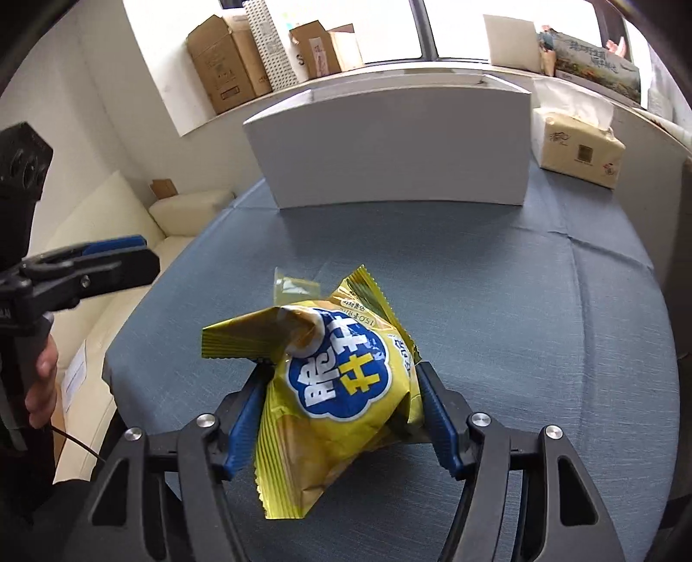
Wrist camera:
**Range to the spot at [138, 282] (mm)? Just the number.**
99

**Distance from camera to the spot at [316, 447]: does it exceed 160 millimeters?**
nope

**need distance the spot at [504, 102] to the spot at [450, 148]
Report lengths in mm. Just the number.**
71

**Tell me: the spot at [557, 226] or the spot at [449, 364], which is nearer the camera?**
spot at [449, 364]

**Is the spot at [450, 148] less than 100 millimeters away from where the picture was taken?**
nope

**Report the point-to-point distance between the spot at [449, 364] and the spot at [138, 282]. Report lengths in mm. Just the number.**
172

